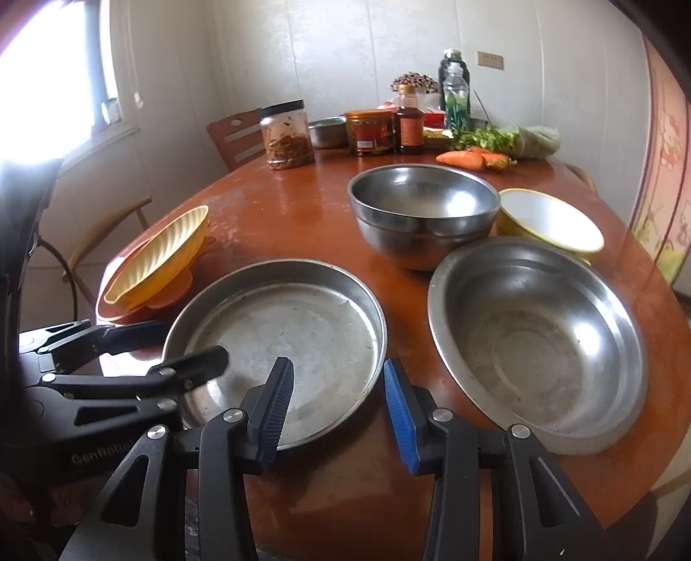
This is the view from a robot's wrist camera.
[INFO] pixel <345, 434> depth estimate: 12 cm
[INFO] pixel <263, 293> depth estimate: 19 cm
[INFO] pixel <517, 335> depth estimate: 15 cm
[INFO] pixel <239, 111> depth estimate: 118 cm
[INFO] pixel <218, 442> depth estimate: 6 cm
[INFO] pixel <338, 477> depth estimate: 10 cm
